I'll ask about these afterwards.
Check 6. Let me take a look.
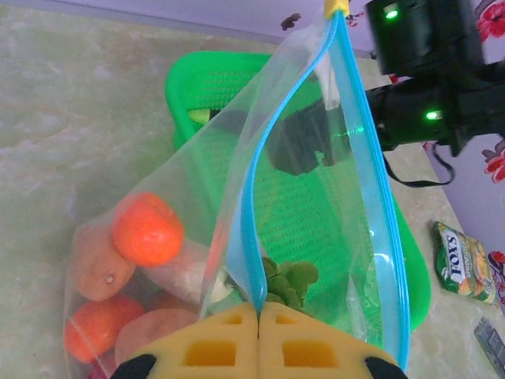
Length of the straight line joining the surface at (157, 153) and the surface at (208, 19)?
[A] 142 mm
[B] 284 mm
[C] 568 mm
B

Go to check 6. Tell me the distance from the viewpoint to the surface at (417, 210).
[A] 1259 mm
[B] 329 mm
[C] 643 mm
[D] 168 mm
C

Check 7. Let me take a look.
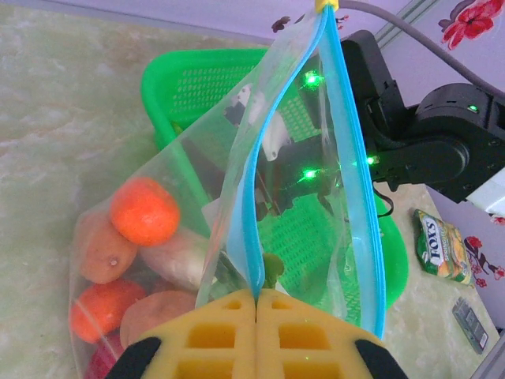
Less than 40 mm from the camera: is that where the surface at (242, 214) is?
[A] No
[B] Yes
A

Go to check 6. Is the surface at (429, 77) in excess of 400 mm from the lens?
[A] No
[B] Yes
A

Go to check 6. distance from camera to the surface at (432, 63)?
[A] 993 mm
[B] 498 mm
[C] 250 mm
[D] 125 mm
C

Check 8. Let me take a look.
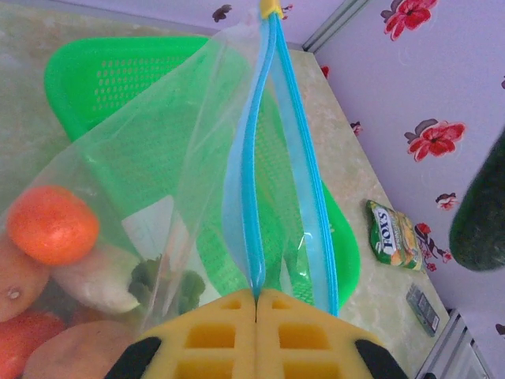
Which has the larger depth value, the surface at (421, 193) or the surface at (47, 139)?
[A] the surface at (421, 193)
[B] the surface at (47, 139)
A

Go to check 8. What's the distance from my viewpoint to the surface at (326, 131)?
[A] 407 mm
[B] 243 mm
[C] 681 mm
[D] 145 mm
C

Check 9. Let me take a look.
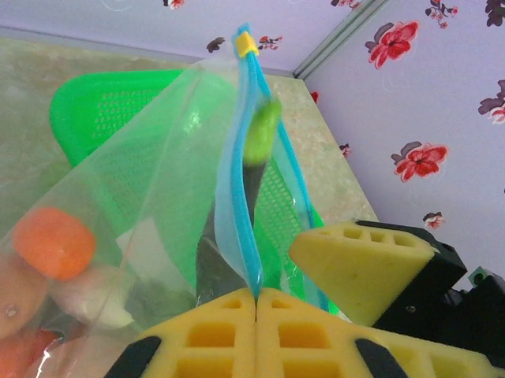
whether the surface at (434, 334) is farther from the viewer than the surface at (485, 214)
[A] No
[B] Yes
A

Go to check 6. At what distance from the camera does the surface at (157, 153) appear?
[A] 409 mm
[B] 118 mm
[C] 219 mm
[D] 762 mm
A

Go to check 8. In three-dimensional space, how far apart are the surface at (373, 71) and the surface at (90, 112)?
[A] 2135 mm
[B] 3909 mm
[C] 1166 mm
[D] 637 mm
D

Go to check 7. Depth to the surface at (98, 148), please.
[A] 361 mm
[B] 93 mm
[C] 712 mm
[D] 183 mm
A

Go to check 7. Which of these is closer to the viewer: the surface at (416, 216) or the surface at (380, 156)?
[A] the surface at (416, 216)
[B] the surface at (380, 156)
B

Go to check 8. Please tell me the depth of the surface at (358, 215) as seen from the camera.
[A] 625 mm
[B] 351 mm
A

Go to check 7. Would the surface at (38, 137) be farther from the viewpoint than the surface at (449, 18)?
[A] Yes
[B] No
B

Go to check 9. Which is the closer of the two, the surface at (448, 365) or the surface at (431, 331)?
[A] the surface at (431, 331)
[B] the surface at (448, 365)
B

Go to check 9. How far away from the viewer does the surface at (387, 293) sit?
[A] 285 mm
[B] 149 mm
B

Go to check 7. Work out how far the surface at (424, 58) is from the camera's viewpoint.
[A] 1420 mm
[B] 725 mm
B

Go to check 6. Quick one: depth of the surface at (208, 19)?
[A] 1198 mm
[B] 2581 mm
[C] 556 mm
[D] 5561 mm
C

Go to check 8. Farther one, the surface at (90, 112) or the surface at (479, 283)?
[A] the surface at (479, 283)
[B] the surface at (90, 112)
A

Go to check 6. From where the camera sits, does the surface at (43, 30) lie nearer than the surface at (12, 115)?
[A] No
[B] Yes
A

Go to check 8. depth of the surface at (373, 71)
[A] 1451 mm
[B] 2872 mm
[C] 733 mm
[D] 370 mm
C

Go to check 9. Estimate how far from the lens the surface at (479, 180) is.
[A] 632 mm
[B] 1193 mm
A

